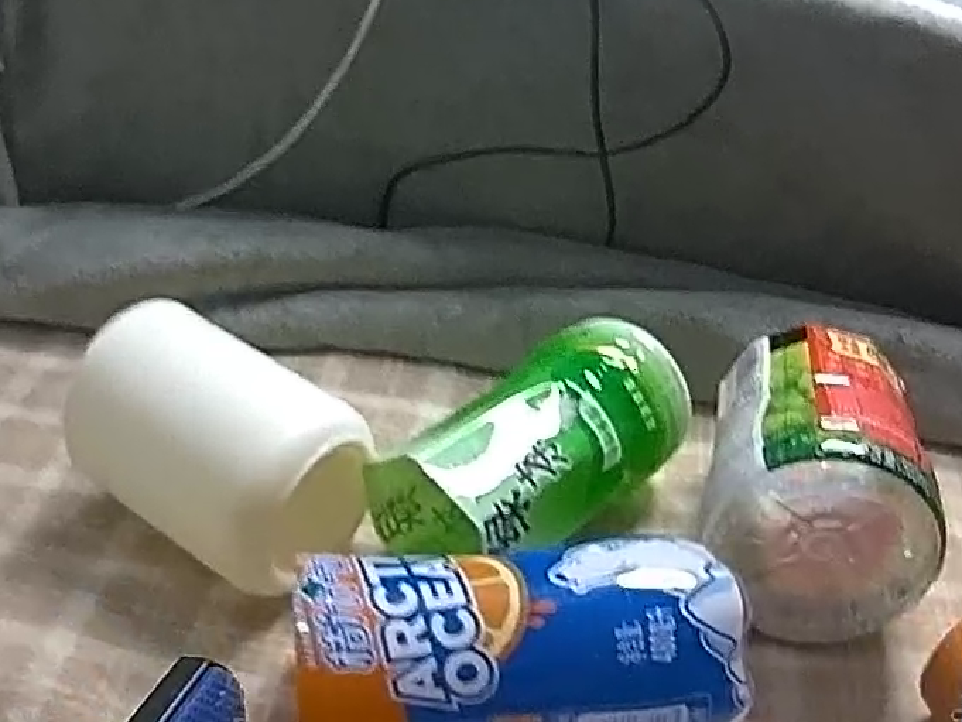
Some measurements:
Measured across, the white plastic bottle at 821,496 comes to 0.08 m.
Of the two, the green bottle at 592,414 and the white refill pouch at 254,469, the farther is the green bottle.
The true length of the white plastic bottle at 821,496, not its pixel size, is 0.12 m.
